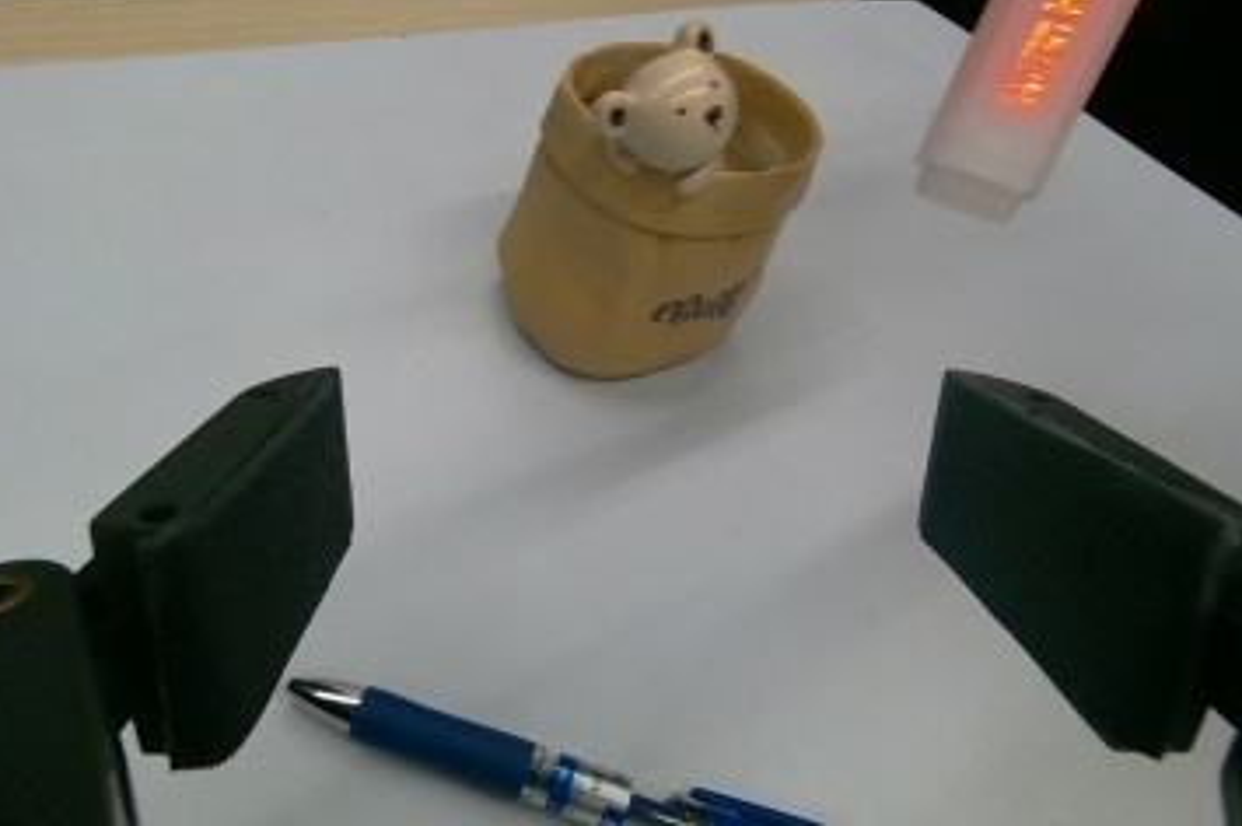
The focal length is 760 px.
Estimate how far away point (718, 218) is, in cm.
20.0
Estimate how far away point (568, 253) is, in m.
0.215
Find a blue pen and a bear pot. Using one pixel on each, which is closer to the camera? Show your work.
Blue pen: pixel (530, 764), depth: about 15.8 cm
Bear pot: pixel (659, 211), depth: about 19.4 cm
Compare the depths: 15.8 < 19.4
Closer to the camera: blue pen
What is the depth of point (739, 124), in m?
0.240
